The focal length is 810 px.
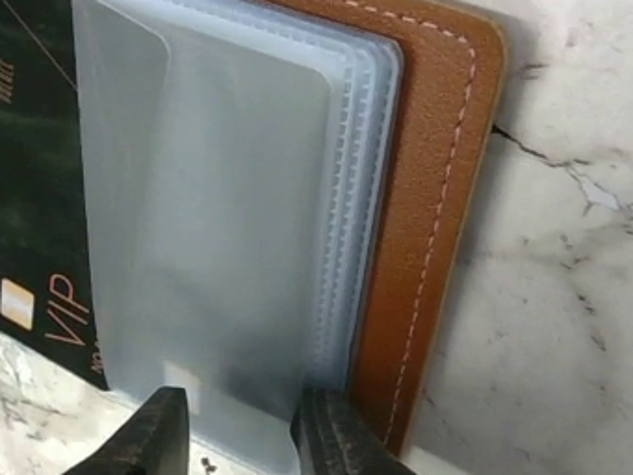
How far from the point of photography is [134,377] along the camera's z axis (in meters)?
0.165

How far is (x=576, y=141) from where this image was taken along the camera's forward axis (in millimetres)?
110

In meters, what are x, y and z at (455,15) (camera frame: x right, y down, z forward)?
(0.018, -0.029, 0.109)

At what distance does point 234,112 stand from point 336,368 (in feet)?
0.155

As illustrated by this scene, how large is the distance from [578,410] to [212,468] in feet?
0.304

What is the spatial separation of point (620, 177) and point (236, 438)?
0.089 m

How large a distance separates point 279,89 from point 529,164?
3.7 centimetres

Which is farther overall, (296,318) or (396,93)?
(296,318)

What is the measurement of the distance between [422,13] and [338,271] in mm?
41

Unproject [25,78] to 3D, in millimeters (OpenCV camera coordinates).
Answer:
(-52, -28, 143)

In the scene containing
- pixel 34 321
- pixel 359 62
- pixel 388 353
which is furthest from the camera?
pixel 34 321

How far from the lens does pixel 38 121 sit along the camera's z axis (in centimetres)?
14.6

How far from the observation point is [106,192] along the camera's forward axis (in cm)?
14.6

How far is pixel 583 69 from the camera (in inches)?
4.19

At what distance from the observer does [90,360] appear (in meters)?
0.170

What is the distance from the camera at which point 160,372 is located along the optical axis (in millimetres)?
160

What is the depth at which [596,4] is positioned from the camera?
4.05 inches

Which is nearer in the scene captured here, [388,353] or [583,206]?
[583,206]

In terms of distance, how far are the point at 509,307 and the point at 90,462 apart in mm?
67

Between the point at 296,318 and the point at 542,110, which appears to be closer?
the point at 542,110

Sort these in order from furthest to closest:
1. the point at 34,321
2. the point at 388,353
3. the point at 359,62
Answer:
the point at 34,321, the point at 388,353, the point at 359,62

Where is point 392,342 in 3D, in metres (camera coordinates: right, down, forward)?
(0.012, 0.017, 0.133)

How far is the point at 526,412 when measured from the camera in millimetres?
131
